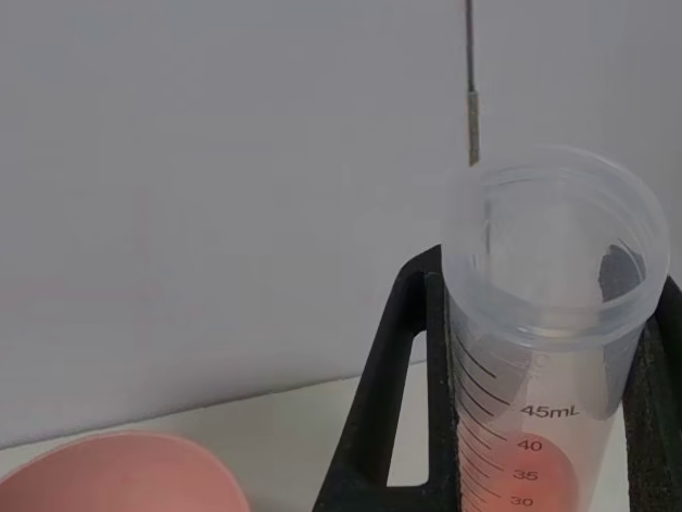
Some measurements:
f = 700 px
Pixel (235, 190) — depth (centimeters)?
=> approximately 36.7 cm
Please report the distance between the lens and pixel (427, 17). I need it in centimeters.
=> approximately 31.5 cm
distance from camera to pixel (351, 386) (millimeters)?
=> approximately 472 mm
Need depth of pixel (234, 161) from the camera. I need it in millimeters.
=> approximately 356 mm
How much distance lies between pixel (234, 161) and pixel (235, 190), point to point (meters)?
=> approximately 0.017 m
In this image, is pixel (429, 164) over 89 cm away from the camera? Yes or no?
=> no
